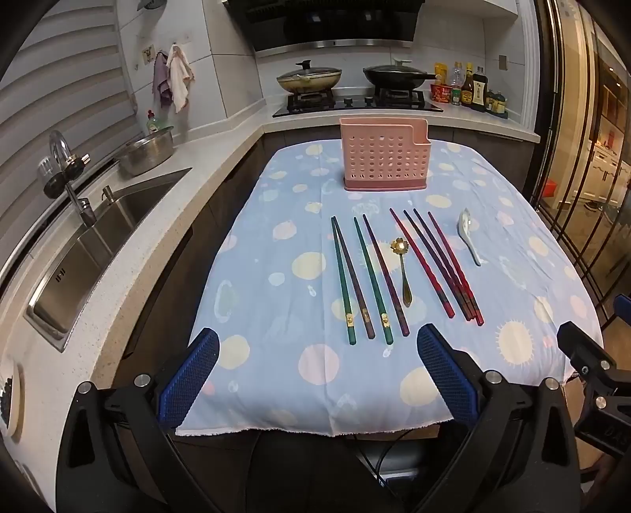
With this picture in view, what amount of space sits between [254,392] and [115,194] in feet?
2.82

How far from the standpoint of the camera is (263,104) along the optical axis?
121.0 cm

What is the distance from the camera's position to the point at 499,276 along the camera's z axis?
0.966 feet

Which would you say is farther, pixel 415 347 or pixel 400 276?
pixel 400 276

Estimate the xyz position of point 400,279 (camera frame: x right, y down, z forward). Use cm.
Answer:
(11.6, 3.3, 31.9)

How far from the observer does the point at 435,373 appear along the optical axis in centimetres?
8.7

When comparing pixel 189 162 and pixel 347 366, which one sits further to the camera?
pixel 189 162

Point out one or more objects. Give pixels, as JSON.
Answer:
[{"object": "sink", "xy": [102, 236]}]

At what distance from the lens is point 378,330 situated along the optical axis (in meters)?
0.27

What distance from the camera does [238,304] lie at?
0.32m

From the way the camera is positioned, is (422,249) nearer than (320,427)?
No

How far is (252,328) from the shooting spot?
29.1cm

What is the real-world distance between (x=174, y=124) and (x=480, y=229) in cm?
117.5

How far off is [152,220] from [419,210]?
1.740 ft

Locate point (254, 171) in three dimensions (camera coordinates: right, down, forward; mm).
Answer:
(-220, -304, 818)

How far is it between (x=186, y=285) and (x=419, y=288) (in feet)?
1.39

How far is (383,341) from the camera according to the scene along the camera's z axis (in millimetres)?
259

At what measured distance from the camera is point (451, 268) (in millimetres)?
316
